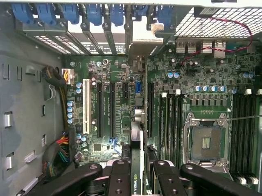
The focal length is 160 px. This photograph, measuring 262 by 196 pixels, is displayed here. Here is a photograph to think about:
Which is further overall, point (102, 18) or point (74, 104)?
point (74, 104)

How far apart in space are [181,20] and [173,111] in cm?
14.2

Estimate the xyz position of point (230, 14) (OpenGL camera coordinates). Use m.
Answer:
(0.096, 0.082, -0.153)

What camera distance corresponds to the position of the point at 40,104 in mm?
196

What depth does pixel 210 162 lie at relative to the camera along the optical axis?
270 millimetres

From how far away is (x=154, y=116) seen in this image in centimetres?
26.5

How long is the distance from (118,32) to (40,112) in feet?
0.441

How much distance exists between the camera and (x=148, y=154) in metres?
0.129

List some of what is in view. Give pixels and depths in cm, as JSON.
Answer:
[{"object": "motherboard", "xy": [111, 77], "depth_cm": 26.1}, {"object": "CPU socket", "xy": [205, 143], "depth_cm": 27.0}, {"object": "gpu", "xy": [137, 143], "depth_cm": 13.0}]

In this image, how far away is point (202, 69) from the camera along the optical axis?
0.264 metres

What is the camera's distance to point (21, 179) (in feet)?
0.529

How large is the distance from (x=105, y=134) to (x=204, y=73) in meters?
0.192

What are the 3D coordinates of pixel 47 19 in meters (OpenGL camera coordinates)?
(-0.073, 0.070, -0.139)

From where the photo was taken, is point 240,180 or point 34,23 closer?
point 34,23

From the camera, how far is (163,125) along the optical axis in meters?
0.266

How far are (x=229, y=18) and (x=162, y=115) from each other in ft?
0.497

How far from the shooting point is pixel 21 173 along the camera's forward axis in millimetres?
161
